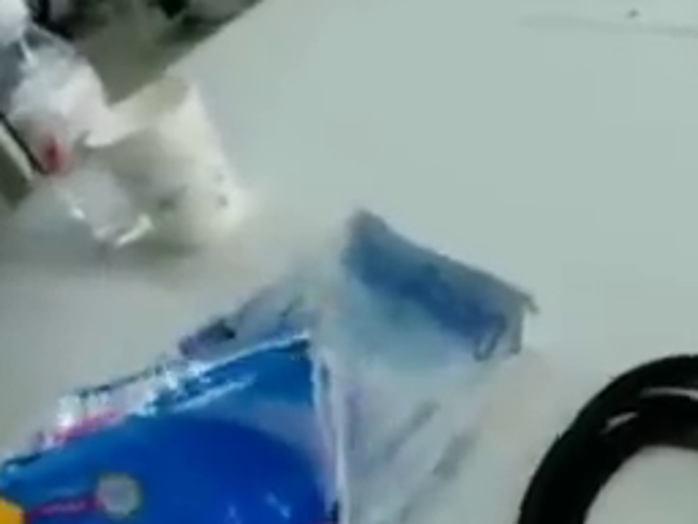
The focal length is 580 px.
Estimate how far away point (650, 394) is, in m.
0.156
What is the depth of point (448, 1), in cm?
46.3
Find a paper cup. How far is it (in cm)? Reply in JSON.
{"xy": [162, 148], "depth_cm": 26.8}
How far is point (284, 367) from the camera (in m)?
0.166
